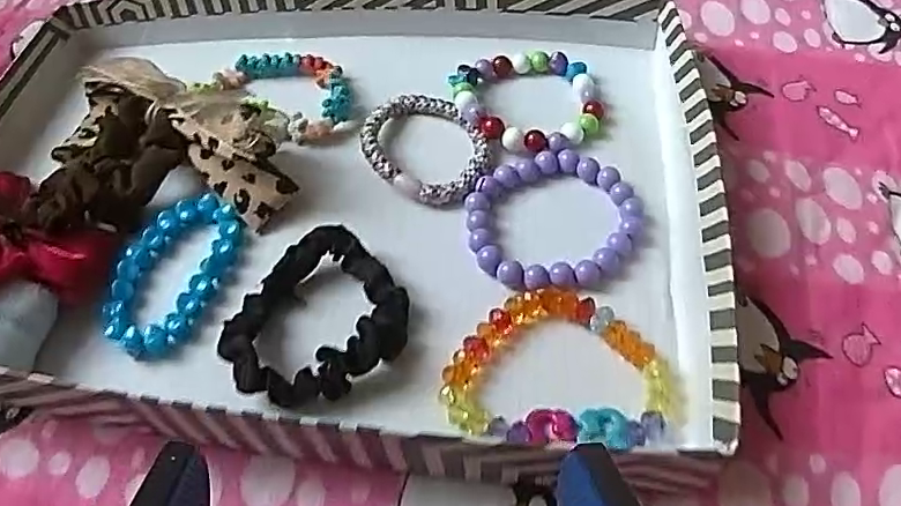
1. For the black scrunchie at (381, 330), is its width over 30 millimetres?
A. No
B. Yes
B. Yes
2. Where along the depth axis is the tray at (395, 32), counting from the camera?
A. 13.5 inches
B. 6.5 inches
A. 13.5 inches
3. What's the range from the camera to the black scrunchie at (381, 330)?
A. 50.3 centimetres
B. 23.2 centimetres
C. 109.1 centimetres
B. 23.2 centimetres
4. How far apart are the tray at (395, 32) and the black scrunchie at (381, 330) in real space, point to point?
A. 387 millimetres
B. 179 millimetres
B. 179 millimetres
